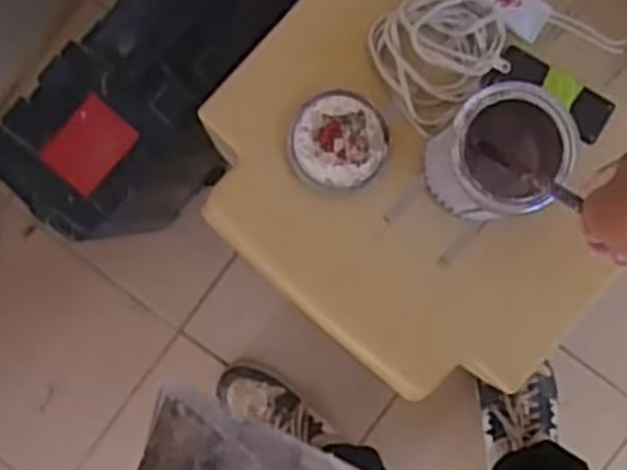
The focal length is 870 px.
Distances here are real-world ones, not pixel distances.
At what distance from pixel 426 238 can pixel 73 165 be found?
35.8cm

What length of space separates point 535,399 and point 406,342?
1.548 feet

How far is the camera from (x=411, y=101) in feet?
2.700

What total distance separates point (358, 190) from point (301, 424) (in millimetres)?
509

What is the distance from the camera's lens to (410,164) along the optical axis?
82.6cm

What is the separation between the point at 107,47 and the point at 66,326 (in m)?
0.559

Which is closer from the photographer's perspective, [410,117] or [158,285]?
[410,117]

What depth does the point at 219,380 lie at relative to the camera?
127.7 cm

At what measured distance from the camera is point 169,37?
0.869 m

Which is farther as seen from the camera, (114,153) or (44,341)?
(44,341)

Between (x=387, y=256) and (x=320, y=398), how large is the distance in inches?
20.76

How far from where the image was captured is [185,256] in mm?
1297

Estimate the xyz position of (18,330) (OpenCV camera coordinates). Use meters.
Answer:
(-0.436, 0.142, 1.309)

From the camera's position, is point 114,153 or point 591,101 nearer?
point 591,101

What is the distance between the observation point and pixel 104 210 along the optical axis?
898 mm

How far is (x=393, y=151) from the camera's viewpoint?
0.825 metres

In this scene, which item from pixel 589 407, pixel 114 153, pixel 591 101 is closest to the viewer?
pixel 591 101

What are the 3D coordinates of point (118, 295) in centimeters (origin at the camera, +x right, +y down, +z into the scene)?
(-28.6, 8.9, 129.6)

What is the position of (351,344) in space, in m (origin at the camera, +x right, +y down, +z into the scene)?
(0.036, 0.104, 0.821)

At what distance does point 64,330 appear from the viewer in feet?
4.280

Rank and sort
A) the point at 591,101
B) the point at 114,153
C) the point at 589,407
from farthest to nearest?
the point at 589,407, the point at 114,153, the point at 591,101

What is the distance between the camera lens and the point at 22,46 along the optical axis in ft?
4.217

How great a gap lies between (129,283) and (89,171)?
0.438 metres
